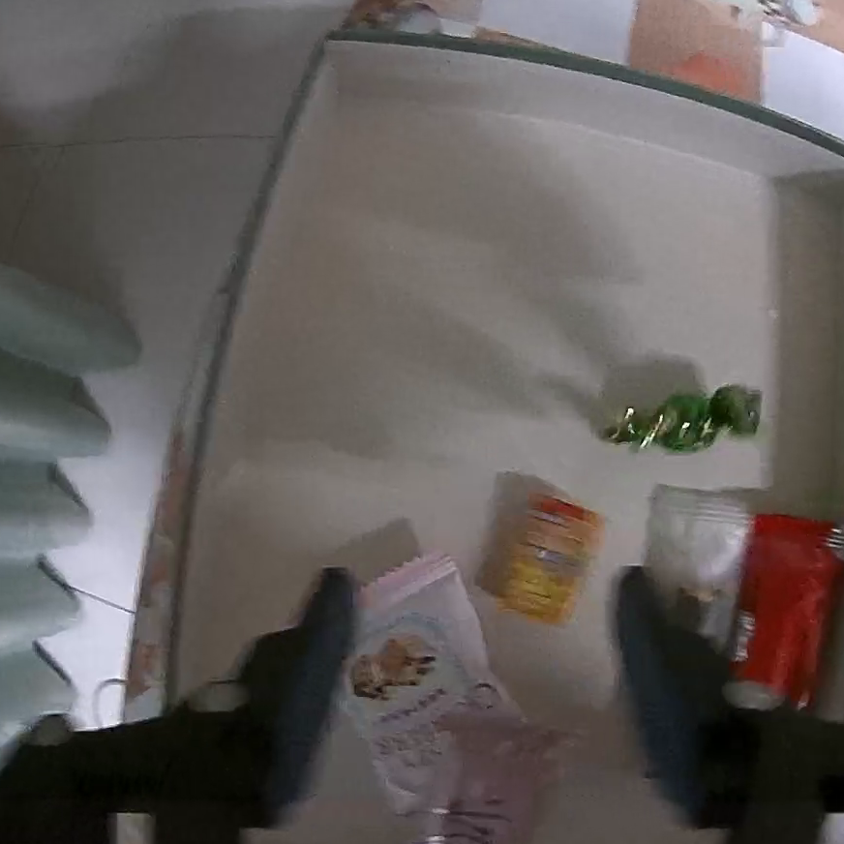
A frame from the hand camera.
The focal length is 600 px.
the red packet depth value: 16.9 centimetres
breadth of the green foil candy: 1.9 centimetres
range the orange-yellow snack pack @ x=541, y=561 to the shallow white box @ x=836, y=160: 18.0 centimetres
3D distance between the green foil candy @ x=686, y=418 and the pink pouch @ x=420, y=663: 10.6 centimetres
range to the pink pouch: 15.9 centimetres
